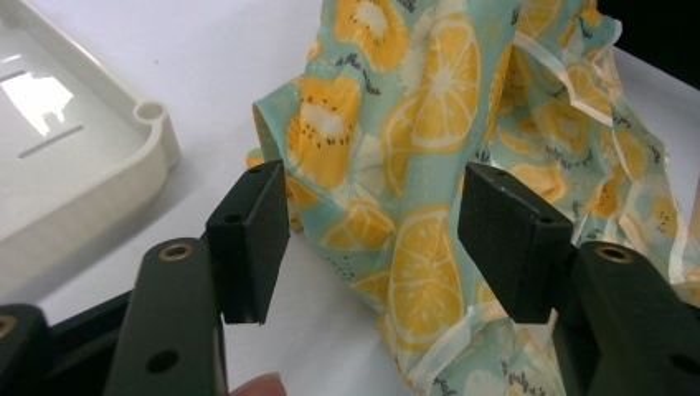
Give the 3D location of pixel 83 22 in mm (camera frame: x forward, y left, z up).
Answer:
(266, 199, 132)

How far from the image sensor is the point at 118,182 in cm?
16.7

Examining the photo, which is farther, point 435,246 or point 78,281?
point 78,281

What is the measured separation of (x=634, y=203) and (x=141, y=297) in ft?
0.93

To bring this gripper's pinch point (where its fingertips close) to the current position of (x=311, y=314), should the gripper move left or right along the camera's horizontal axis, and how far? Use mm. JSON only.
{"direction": "left", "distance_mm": 25}

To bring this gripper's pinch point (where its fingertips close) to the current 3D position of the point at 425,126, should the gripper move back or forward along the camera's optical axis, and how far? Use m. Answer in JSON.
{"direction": "forward", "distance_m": 0.026}

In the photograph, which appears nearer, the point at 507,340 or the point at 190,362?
the point at 190,362

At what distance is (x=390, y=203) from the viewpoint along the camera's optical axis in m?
0.15

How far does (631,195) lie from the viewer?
23.7 centimetres

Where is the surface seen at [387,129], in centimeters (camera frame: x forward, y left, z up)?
(14.6, -1.5, 2.8)

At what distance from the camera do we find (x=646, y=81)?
359mm

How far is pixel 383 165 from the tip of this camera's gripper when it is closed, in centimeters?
4.1

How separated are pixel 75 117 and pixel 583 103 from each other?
324 millimetres

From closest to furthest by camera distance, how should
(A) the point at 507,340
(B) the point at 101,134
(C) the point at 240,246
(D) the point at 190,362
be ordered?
(D) the point at 190,362, (C) the point at 240,246, (A) the point at 507,340, (B) the point at 101,134

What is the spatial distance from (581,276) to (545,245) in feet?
0.03

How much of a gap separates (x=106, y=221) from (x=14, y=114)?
10.3 centimetres

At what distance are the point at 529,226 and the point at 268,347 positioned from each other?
0.14 meters

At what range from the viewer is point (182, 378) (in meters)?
0.05

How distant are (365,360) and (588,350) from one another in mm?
128

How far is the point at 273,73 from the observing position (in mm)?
273

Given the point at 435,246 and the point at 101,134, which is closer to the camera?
the point at 435,246

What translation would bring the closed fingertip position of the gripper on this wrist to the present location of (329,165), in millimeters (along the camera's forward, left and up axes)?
(29, 13, 8)

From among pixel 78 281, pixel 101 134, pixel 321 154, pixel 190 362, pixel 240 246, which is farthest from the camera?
pixel 101 134

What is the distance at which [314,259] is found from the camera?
0.657 feet

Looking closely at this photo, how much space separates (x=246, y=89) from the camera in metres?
0.26

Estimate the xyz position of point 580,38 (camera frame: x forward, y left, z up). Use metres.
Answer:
(0.239, -0.155, 0.107)

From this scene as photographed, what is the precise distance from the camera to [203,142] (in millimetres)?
228
